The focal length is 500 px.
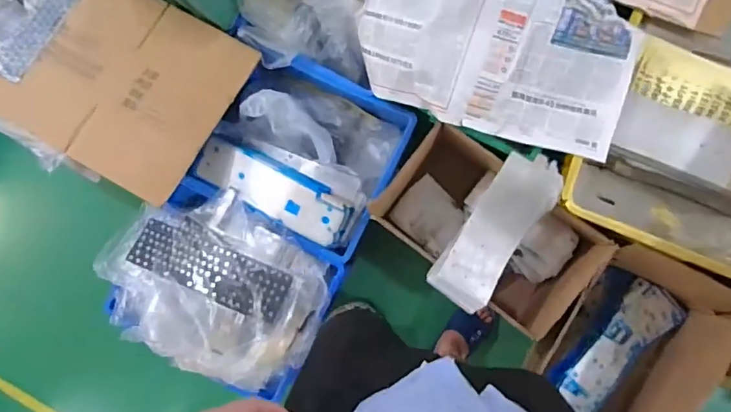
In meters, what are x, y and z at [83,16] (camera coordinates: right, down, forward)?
(-0.747, -0.501, 1.323)

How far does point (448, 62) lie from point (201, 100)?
0.643 m

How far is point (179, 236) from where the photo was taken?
1.270 m

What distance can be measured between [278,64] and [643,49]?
0.869m

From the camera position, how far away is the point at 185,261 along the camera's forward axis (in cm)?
123.9

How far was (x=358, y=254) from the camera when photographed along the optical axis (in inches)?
58.70

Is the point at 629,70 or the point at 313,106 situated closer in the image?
the point at 629,70

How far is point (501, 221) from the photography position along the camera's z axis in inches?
44.90

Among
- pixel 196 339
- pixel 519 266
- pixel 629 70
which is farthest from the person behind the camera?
pixel 519 266

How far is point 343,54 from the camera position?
131.5cm

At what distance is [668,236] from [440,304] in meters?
0.611

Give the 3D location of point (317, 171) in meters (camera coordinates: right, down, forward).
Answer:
(-0.122, -0.087, 1.286)

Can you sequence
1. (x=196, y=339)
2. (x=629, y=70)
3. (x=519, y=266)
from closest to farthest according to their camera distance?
1. (x=629, y=70)
2. (x=196, y=339)
3. (x=519, y=266)

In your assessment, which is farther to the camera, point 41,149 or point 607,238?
point 41,149

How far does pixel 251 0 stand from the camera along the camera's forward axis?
1.310m

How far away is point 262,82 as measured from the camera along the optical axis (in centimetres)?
134.5

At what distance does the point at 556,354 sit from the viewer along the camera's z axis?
4.150 feet

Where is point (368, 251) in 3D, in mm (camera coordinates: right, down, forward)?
(9, 134, 1491)

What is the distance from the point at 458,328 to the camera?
144.5 centimetres

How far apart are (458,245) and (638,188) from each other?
1.598 feet

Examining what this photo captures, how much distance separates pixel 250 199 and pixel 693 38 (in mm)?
1098

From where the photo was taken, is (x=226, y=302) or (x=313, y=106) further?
(x=313, y=106)

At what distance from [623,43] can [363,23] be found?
1.906 ft
